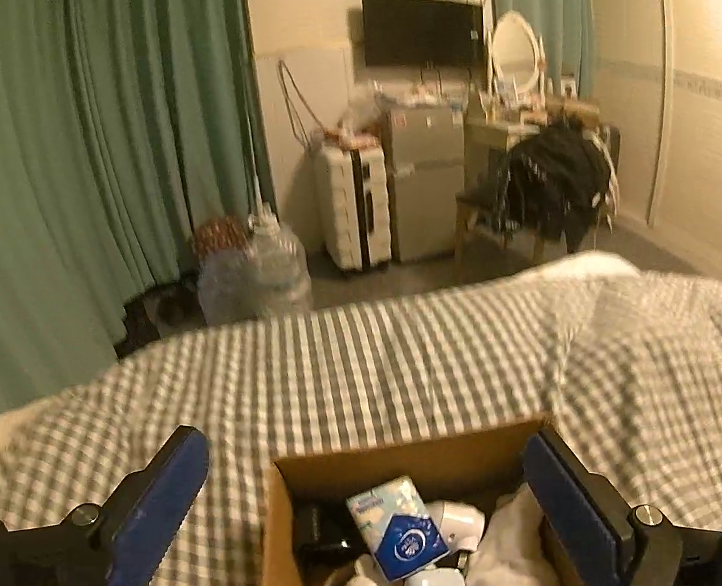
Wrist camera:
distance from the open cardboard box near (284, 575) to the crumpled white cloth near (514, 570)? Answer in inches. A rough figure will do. Roughly 7 in in a straight line.
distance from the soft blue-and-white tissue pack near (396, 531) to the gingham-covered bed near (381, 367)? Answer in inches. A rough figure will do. Roughly 9 in in a straight line.
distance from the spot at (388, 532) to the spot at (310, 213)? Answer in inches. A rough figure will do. Roughly 81 in in a straight line.
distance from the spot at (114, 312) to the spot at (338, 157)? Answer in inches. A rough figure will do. Roughly 49 in in a straight line.
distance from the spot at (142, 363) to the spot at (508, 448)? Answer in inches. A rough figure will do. Roughly 17 in in a straight line.
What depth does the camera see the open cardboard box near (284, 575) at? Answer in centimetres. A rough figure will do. 23 cm, roughly.
